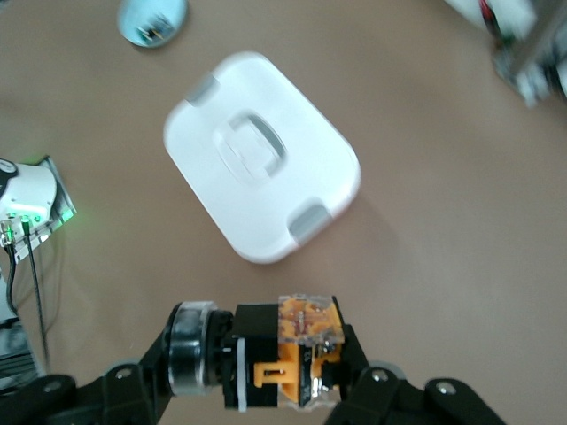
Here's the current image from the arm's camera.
Roughly how far is pixel (512, 27) from pixel (27, 134) in the actual scene? The distance from pixel (512, 27) to pixel (27, 134) is 1174 millimetres.
Check whether the distance from the camera to pixel (192, 270) exceeds 330 millimetres. Yes or no? Yes.
Where along the depth axis is pixel (473, 247), counting from the camera? From where the picture was taken, pixel (473, 247) is about 581 millimetres away.
Along the viewing direction, how far away is pixel (147, 306)? The range from the camera to pixel (147, 306) is 739 millimetres.
What distance is pixel (544, 284) from the camera at? Along the camera's viewing axis, pixel (544, 284) is 542 millimetres out.
Is pixel (510, 270) in front of pixel (27, 134), as seen from the camera? Yes or no? Yes.
